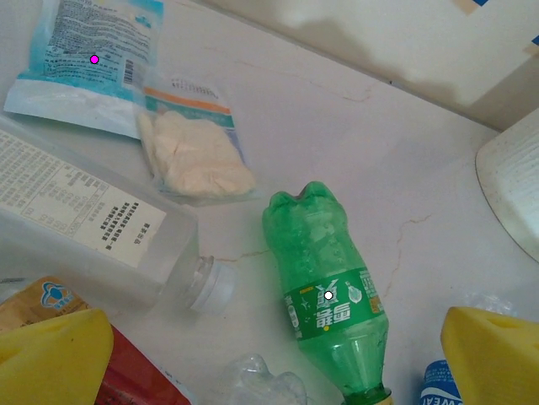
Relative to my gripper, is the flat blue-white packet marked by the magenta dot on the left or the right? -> left
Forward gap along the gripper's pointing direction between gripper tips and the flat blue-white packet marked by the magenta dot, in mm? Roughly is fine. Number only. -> 194
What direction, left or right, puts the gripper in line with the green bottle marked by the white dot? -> right
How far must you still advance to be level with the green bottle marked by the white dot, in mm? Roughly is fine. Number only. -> 86
